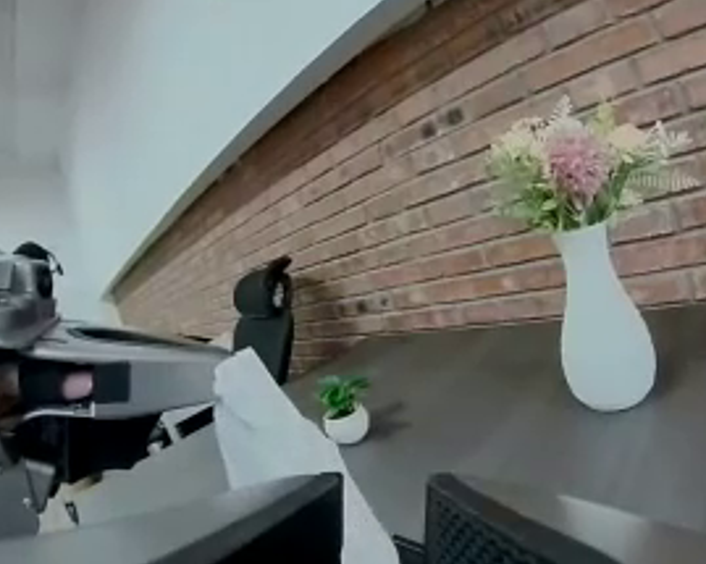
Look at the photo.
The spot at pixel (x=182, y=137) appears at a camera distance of 1341mm.
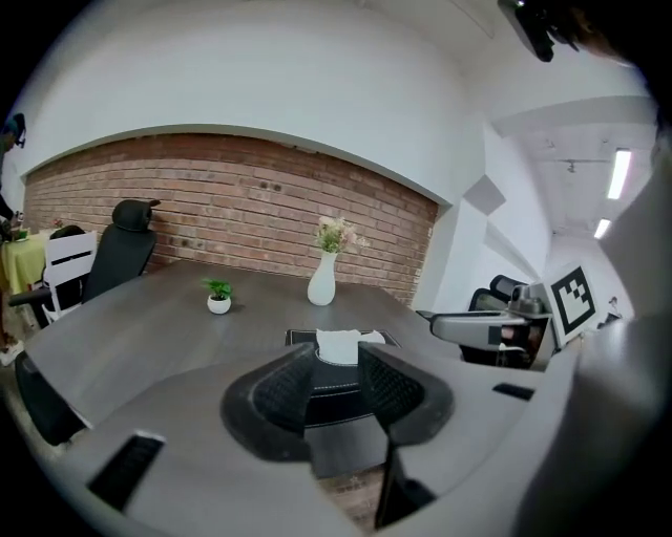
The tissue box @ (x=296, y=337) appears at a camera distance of 238mm.
